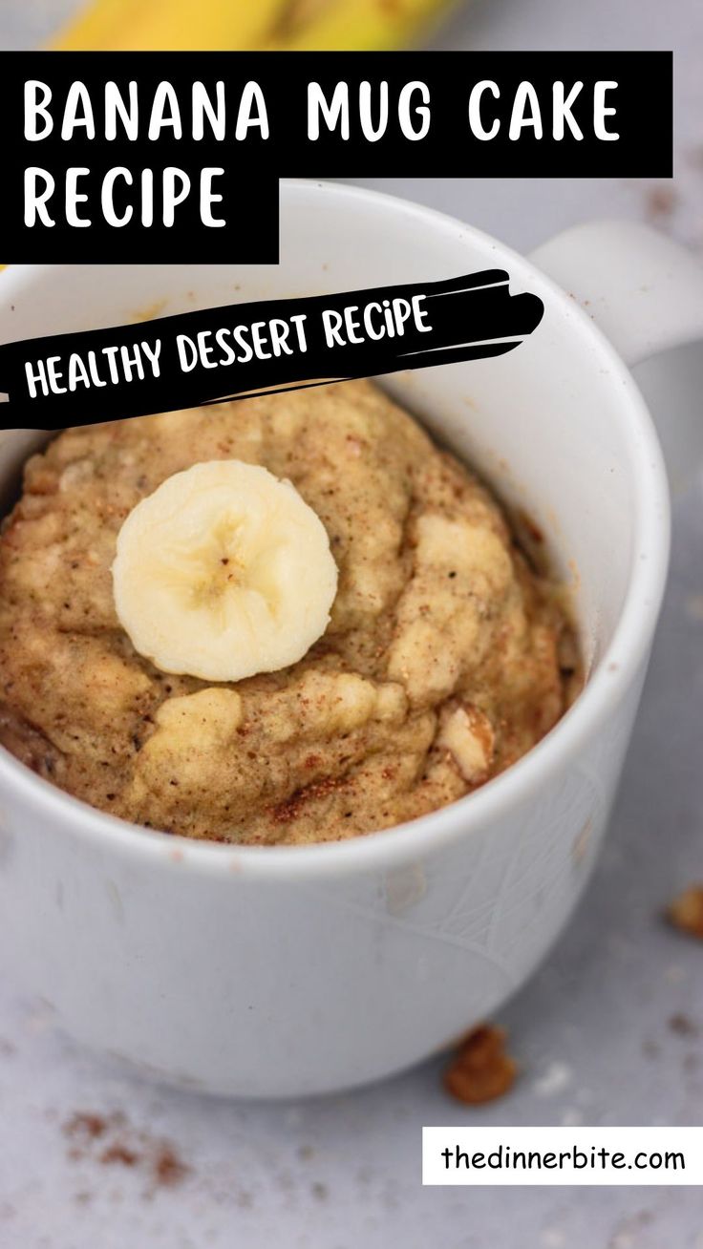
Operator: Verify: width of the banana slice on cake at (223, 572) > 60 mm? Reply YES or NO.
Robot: NO
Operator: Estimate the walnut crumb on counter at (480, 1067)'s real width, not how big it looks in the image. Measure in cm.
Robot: 1.0 cm
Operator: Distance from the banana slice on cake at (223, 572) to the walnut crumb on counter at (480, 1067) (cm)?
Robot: 9.2 cm
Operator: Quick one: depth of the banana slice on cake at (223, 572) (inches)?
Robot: 12.9 in
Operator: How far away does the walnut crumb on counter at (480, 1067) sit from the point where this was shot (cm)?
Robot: 37.2 cm
